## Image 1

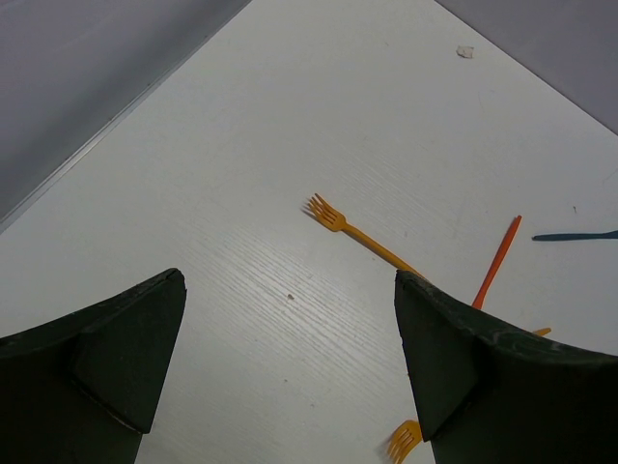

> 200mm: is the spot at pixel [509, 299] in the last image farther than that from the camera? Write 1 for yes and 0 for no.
1
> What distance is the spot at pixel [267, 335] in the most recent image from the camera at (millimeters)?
~366mm
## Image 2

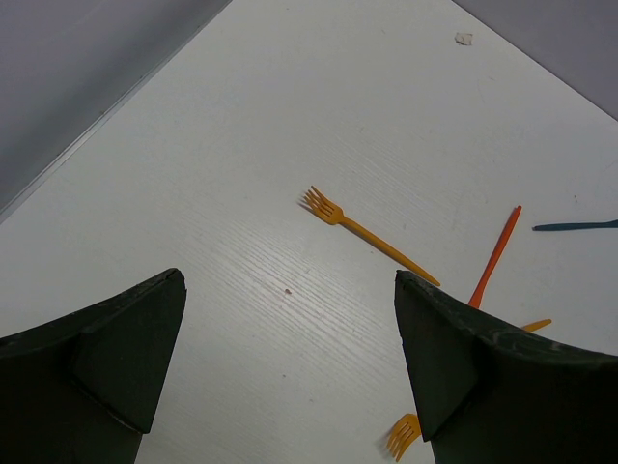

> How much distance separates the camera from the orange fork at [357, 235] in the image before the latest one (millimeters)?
~416mm
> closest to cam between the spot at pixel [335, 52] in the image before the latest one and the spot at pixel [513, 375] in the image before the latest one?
The spot at pixel [513, 375] in the image before the latest one
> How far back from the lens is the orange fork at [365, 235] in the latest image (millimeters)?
~411mm
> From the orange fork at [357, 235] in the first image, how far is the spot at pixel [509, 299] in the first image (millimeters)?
~196mm
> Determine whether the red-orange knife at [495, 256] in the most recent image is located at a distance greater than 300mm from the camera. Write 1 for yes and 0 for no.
1
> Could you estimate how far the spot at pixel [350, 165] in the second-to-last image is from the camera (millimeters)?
~442mm
